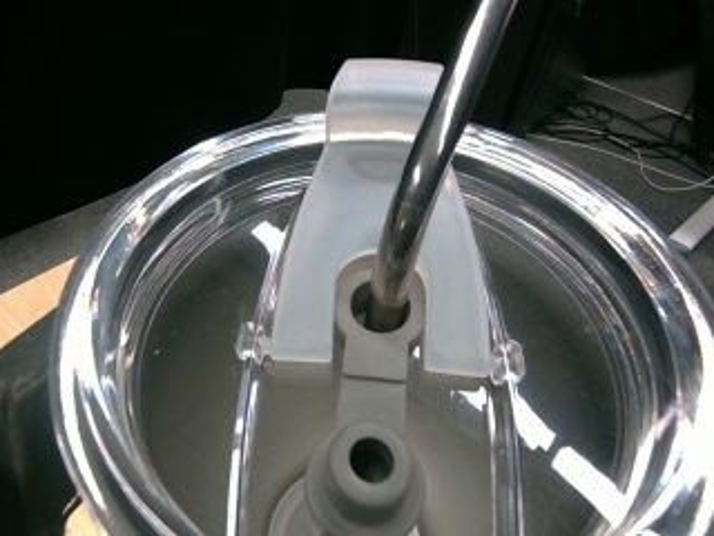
<question>How far is the surface at (712,170) from where the picture was taken in cm? A rough figure will do.</question>
<answer>176</answer>
<question>Camera-to-surface at (525,74) range in cm? A rough figure will do.</question>
<answer>157</answer>
<question>Please tell me whether the surface at (692,246) or the surface at (90,164) is farther from the camera.</question>
<answer>surface at (692,246)</answer>
<question>How far from the surface at (645,23) is the surface at (712,170) in cm? A rough figure will do.</question>
<answer>58</answer>
<question>Can you see whether the surface at (152,103) or the surface at (645,23) is farther from the camera?</question>
<answer>surface at (645,23)</answer>
<question>I'd like the distance from the camera to the surface at (699,110). [cm] A rough figure will do.</question>
<answer>176</answer>
<question>Calculate the distance from the surface at (699,110) to the surface at (525,74). [cm] A rough figure will do.</question>
<answer>68</answer>
